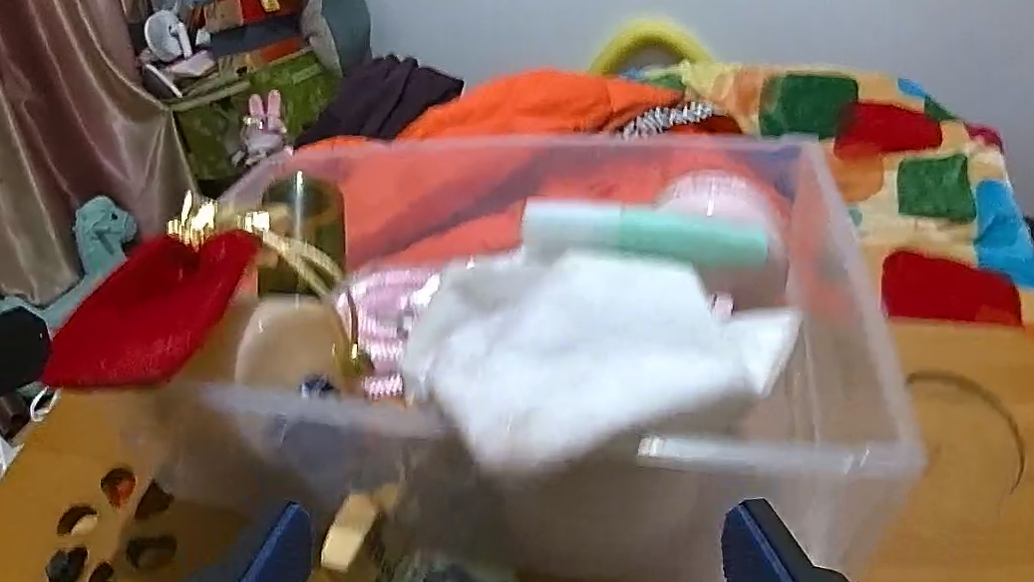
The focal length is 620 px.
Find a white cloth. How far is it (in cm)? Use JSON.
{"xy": [553, 359], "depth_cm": 12.8}
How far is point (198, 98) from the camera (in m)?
1.552
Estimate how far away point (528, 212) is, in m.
0.172
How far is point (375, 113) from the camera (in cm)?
99.9
